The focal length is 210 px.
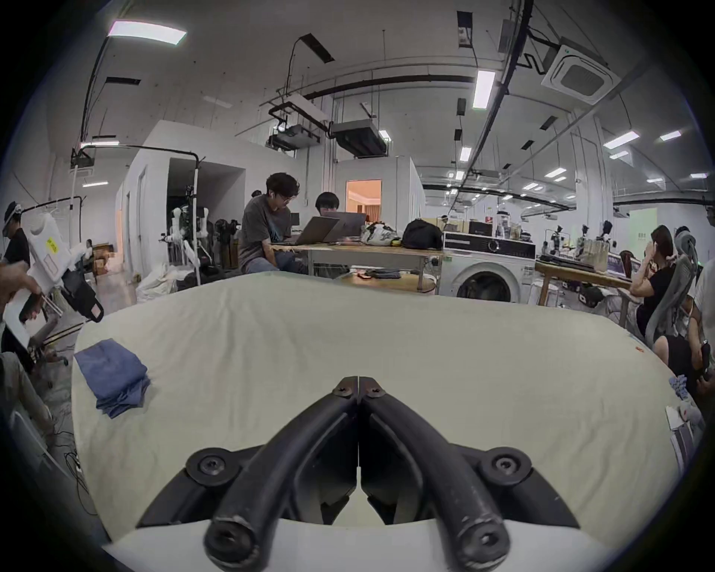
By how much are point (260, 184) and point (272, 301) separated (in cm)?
491.8

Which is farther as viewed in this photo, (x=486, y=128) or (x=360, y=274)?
(x=486, y=128)

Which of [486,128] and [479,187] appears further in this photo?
[479,187]

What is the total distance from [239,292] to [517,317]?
42.16 inches

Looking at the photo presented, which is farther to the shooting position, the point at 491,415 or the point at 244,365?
the point at 244,365

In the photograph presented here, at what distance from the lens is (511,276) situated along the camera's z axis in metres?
1.011

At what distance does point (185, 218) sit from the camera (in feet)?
6.832

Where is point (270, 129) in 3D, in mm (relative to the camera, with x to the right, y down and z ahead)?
(-2356, -4251, 4410)

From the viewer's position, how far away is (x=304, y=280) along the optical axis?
1060mm

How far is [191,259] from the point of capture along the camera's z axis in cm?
221.6

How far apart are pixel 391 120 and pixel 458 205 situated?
388.2 centimetres

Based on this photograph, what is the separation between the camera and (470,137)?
5.863m

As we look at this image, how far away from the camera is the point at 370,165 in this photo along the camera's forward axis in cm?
556.0

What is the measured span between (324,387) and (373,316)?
0.341 m

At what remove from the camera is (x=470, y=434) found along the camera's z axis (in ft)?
0.716

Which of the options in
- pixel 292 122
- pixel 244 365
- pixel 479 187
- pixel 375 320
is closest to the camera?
pixel 244 365

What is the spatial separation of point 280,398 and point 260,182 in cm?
540.8

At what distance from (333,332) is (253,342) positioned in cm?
19.6

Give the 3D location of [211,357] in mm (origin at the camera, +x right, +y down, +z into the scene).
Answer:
(-300, 147, 353)

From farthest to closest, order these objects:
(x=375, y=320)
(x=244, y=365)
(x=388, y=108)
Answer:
(x=388, y=108) > (x=375, y=320) > (x=244, y=365)

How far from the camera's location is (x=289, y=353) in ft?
1.347

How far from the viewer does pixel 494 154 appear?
5891mm

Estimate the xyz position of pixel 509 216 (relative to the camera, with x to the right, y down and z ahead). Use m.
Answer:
(0.977, -0.451, 1.084)
